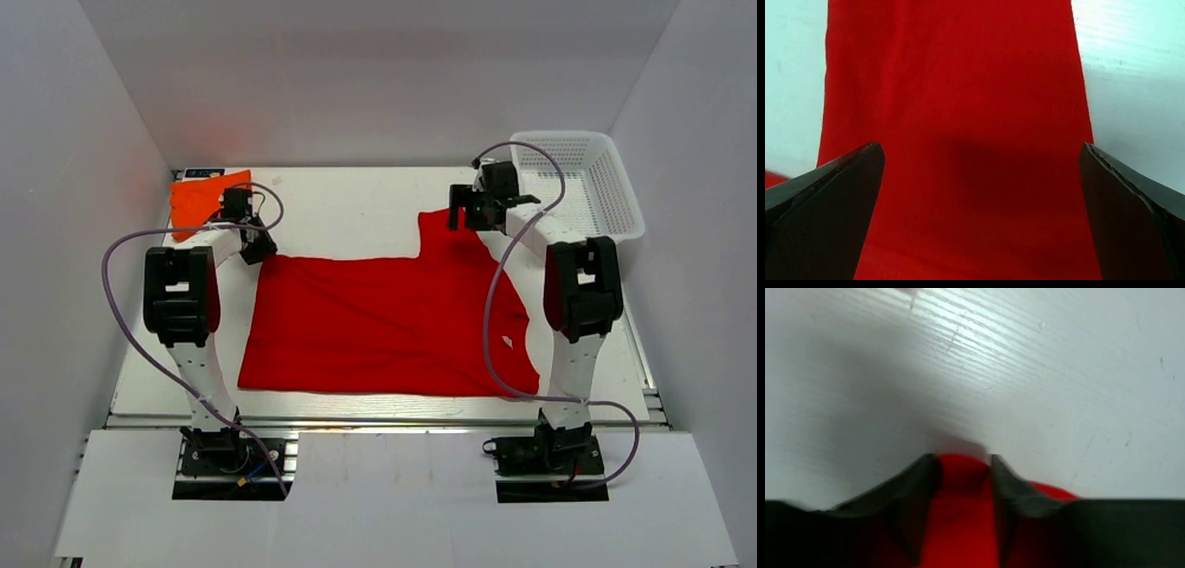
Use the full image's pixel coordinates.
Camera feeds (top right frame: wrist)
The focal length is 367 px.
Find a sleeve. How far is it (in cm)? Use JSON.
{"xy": [959, 22], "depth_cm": 19.4}
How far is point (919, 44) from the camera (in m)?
0.199
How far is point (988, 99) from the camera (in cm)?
19.6
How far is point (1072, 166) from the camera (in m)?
0.193
